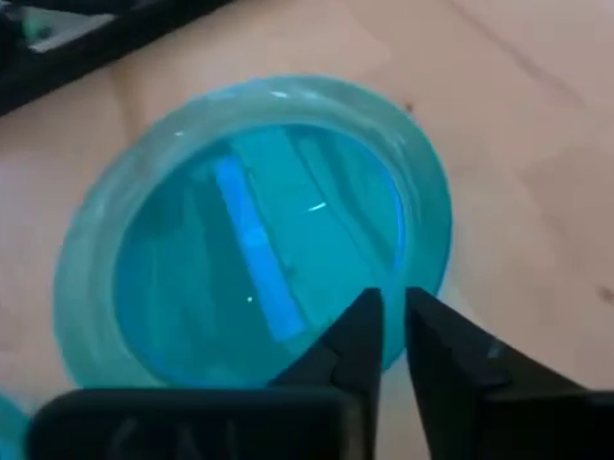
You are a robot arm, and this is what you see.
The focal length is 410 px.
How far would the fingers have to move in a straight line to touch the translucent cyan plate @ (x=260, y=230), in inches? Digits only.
2.9
